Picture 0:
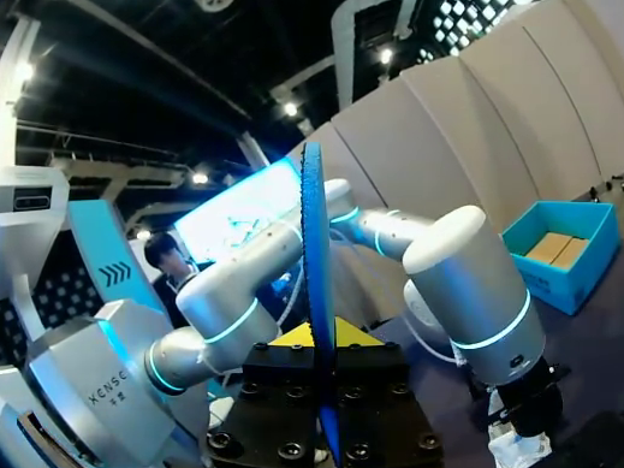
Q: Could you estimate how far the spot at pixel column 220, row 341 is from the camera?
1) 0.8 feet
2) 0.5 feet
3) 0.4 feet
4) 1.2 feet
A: 4
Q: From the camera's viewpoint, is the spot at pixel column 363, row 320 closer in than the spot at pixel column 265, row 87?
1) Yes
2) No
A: 1
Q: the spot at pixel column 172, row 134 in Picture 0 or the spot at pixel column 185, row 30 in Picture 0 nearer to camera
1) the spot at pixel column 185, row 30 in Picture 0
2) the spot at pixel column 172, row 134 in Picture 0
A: 1
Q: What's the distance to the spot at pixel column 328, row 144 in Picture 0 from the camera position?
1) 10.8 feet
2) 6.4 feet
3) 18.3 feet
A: 2
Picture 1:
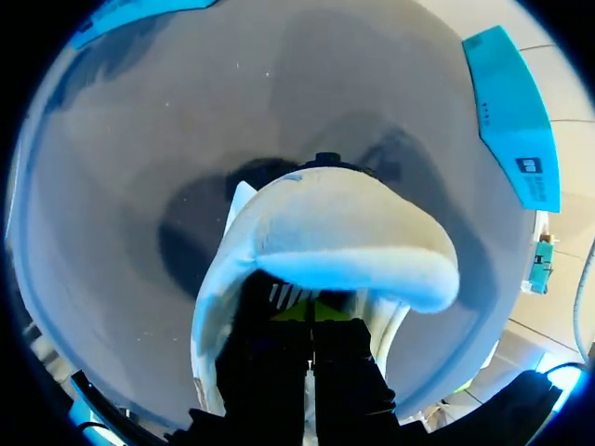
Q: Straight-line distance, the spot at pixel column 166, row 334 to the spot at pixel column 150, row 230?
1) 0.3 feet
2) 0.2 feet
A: 1
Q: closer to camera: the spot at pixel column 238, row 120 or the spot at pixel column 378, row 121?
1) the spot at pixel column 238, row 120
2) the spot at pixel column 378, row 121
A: 1
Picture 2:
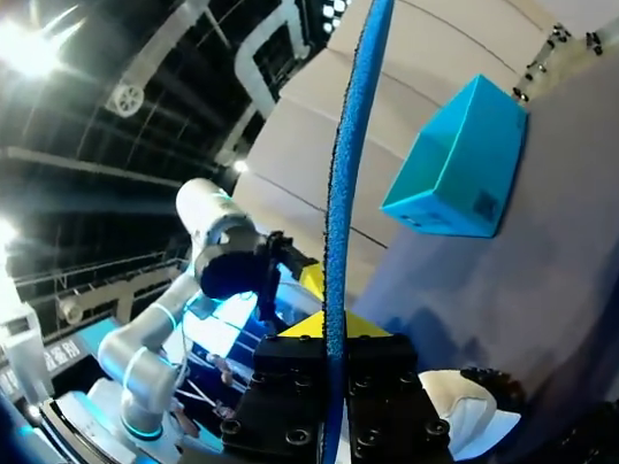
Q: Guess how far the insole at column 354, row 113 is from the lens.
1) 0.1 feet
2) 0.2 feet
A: 2
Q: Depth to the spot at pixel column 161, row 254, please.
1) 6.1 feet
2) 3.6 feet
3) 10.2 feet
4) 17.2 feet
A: 4
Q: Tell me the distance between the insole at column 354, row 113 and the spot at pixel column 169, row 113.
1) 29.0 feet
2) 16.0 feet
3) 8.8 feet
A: 2
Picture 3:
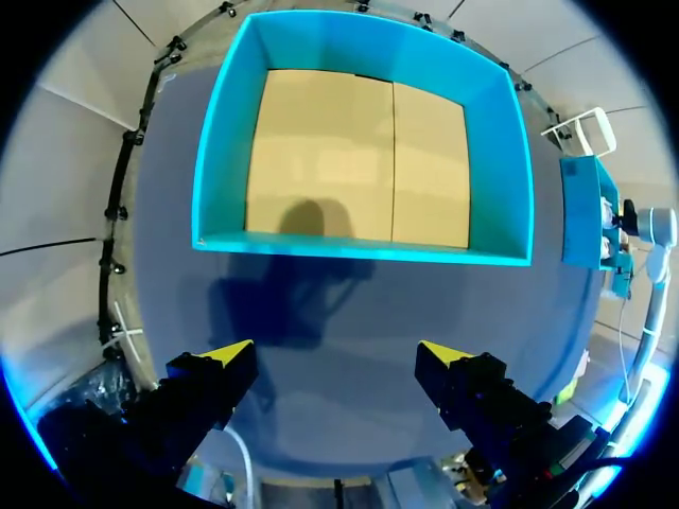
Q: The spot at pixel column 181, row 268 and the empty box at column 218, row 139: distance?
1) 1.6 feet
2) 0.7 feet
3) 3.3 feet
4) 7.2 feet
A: 2
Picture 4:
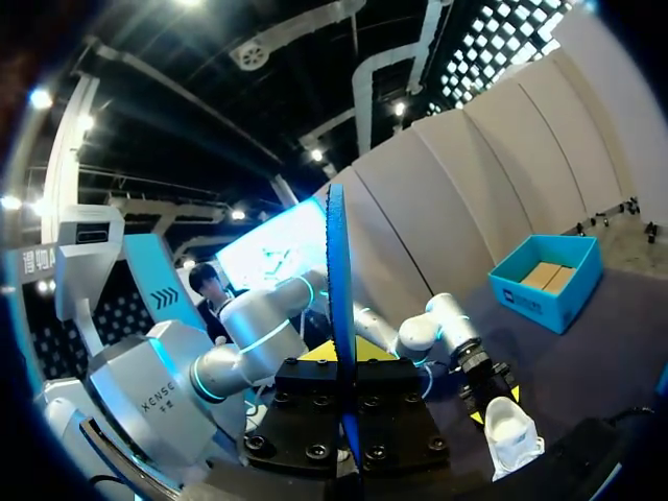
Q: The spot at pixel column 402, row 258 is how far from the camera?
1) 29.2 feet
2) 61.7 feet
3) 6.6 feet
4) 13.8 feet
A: 3
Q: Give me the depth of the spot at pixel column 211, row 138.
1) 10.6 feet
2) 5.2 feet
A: 1
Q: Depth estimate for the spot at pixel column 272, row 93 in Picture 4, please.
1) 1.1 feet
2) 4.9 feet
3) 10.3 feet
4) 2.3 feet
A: 3
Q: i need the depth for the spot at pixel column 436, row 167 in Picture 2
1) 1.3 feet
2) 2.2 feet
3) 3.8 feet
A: 2
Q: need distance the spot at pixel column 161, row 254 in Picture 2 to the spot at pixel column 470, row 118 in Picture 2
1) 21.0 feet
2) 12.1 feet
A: 1
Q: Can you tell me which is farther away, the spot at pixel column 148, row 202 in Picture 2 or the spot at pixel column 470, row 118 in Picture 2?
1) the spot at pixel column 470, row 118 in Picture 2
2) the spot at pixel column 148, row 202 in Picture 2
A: 2
